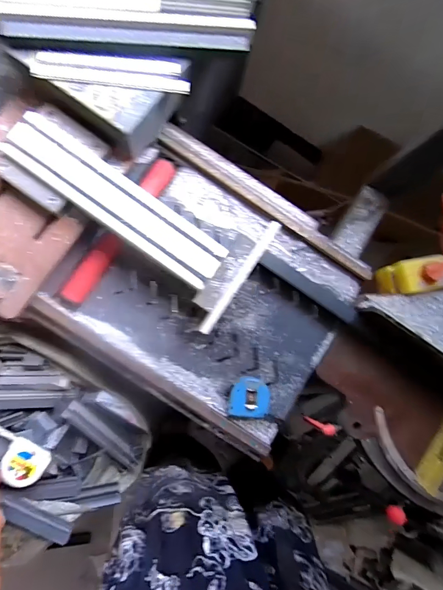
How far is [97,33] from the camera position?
0.540 m

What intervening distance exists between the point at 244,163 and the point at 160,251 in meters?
0.900

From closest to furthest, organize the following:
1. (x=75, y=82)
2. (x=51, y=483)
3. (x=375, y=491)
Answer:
(x=75, y=82), (x=51, y=483), (x=375, y=491)

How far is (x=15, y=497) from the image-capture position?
0.603 m

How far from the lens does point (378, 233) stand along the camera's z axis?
1.078 m

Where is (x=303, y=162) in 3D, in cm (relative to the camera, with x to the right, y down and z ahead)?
(27.9, -45.2, 121.6)

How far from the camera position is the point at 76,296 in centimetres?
60.7

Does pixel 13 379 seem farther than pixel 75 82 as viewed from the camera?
Yes

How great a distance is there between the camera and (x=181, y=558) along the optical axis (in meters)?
0.407

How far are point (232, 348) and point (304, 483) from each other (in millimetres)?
972

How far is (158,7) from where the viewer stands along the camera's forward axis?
54.1cm

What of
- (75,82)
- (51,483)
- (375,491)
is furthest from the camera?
(375,491)

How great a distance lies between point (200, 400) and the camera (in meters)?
0.610

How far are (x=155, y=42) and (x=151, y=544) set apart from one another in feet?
2.302

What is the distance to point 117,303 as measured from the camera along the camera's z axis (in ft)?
2.036

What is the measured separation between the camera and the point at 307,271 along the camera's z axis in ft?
2.172

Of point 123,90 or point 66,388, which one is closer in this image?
point 123,90

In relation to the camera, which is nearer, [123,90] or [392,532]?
[123,90]

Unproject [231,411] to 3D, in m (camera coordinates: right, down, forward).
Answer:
(0.017, 0.197, 0.600)

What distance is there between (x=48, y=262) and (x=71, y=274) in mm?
55

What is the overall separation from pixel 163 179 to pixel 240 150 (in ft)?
2.443

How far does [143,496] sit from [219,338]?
27.1cm

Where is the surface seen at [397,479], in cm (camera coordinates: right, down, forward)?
(31.8, 33.5, 64.4)
